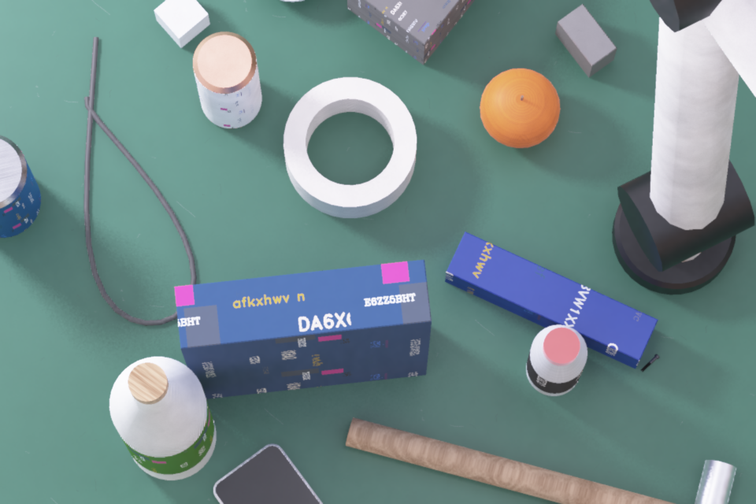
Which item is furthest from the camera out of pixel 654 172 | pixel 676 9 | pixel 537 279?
pixel 537 279

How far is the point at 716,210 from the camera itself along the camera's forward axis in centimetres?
258.9

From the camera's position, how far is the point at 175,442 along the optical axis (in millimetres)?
2536

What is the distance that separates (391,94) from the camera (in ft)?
8.99

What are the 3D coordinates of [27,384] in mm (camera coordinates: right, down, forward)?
(-300, 113, 2739)

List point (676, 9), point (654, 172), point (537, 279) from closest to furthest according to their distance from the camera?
1. point (676, 9)
2. point (654, 172)
3. point (537, 279)

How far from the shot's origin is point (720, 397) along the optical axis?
2.74m

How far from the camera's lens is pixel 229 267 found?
108.61 inches

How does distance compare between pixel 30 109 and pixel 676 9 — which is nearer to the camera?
pixel 676 9

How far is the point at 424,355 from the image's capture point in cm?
263.7

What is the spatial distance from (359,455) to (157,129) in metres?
0.34

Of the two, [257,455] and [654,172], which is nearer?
[654,172]

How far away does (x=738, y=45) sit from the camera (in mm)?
2143

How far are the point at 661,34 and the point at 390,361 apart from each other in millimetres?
492

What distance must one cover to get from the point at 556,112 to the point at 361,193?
181mm

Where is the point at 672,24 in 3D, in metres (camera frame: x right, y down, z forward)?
(0.198, -0.152, 2.150)

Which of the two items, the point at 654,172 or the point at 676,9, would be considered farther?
the point at 654,172

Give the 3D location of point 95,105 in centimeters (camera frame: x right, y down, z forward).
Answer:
(-24.5, -12.7, 278.6)

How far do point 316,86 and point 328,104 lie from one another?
0.02 metres

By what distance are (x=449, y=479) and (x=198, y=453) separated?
225mm

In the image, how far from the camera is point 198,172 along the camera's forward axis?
2.77 metres

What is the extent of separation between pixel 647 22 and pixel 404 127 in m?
0.24

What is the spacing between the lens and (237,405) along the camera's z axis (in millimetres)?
2736
